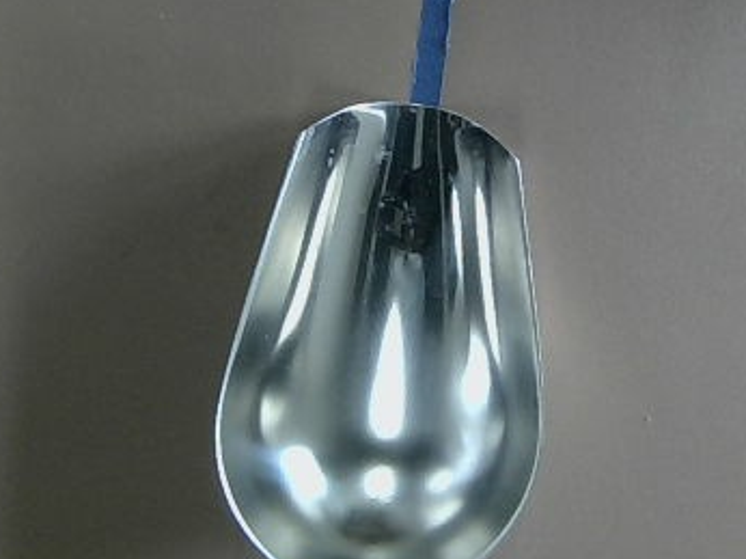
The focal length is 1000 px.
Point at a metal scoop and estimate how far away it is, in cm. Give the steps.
Position in the image: (380, 393)
Opposite edges: (223, 391), (537, 391)
Apparent size = 537 − 223 = 314 px
Real size ≈ 9.7 cm
Depth = focal length × real size / apparent size = 1000 × 9.7 / 314 = 30.9 cm
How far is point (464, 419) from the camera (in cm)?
31.0
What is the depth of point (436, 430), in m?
0.310
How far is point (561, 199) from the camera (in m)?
0.337
